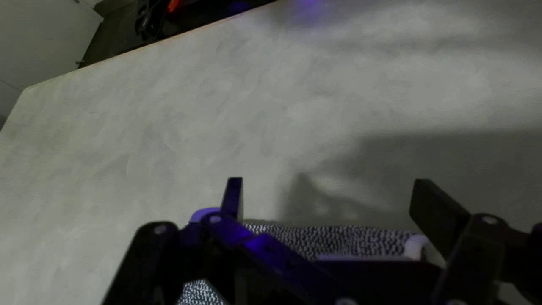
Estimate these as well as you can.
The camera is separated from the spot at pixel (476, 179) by 20.4 centimetres.
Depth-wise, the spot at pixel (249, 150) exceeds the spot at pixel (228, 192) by 16.7 centimetres.
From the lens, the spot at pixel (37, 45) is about 240.9 centimetres away.
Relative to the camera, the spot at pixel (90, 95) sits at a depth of 52.9 centimetres.
